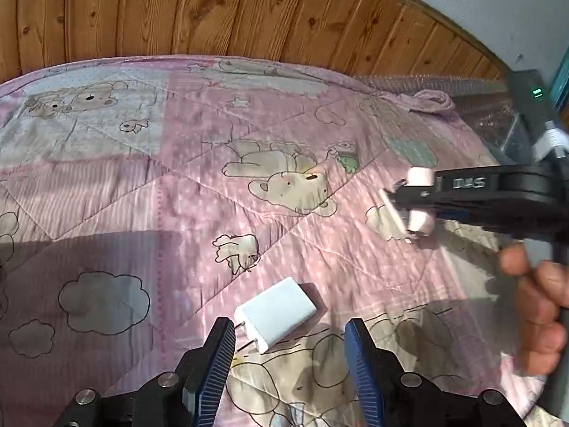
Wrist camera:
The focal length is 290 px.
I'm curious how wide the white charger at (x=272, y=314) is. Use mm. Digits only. 30
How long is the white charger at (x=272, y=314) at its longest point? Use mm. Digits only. 45
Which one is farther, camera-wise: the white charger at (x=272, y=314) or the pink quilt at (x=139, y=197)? pink quilt
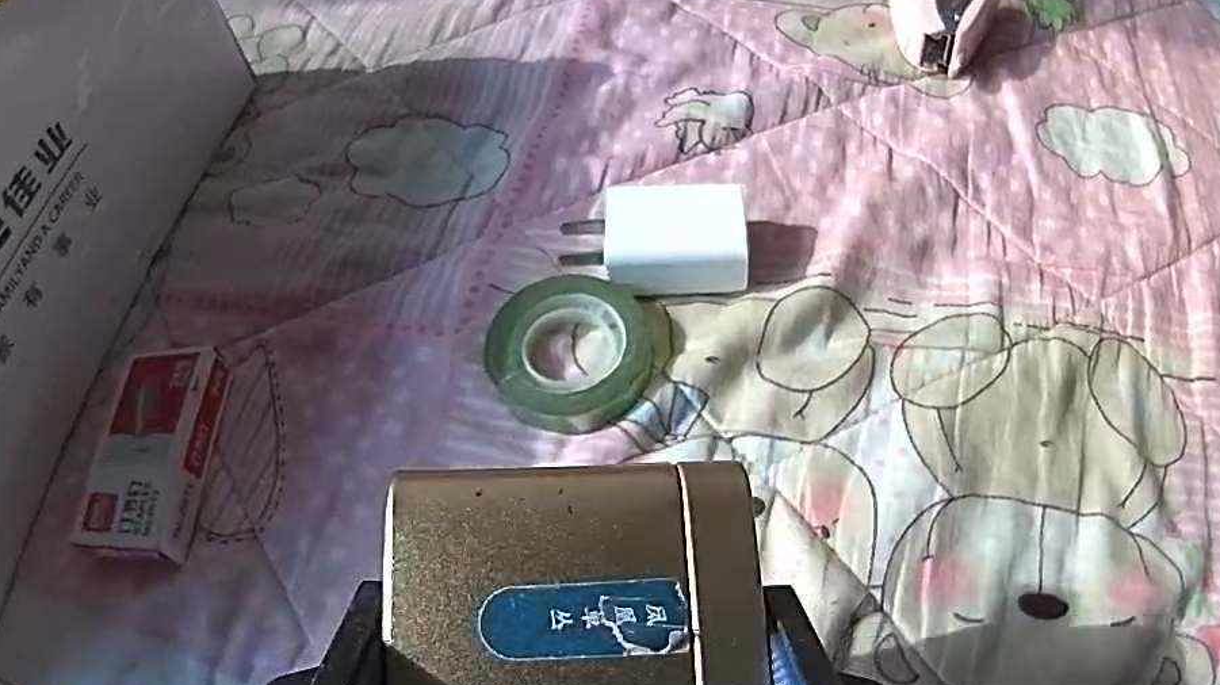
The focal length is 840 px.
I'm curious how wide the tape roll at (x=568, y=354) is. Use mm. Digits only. 49
